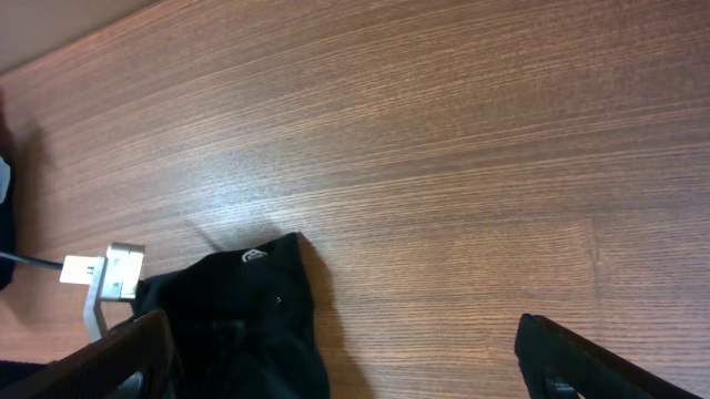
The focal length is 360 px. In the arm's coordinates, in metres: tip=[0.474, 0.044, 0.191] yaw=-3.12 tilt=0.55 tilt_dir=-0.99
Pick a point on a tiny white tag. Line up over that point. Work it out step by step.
Tiny white tag: at (252, 254)
Where the gripper would land: (430, 249)
Offset right in the image ~ -0.151 m
Offset up in the image ~ -0.008 m
Image right, in the arm's axes = (cos(yaw), sin(yaw)) = (cos(-3.12), sin(-3.12)) = (-1.000, -0.022)
Image up, in the arm's axes = (-sin(yaw), cos(yaw)) = (0.022, -1.000)
Move = offset right * image right + offset up * image up = -0.151 * (-1.000, -0.022) + (-0.008) * (0.022, -1.000) = (0.151, 0.011) m
Goal = tip + move = (0.474, 0.044) + (0.151, 0.011) = (0.625, 0.055) m
Distance to move = sqrt(0.151**2 + 0.011**2) = 0.151 m
Already lined up (within 0.02 m)? 0.151 >= 0.02, so no
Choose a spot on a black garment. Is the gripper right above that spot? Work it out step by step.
Black garment: at (235, 303)
Where the gripper would land: (430, 249)
Offset right in the image ~ -0.161 m
Offset up in the image ~ -0.050 m
Image right, in the arm's axes = (cos(yaw), sin(yaw)) = (cos(-3.12), sin(-3.12)) = (-1.000, -0.022)
Image up, in the arm's axes = (-sin(yaw), cos(yaw)) = (0.022, -1.000)
Move = offset right * image right + offset up * image up = -0.161 * (-1.000, -0.022) + (-0.050) * (0.022, -1.000) = (0.160, 0.054) m
Goal = tip + move = (0.474, 0.044) + (0.160, 0.054) = (0.634, 0.098) m
Distance to move = sqrt(0.160**2 + 0.054**2) = 0.169 m
Lined up (within 0.02 m)? 0.169 >= 0.02, so no
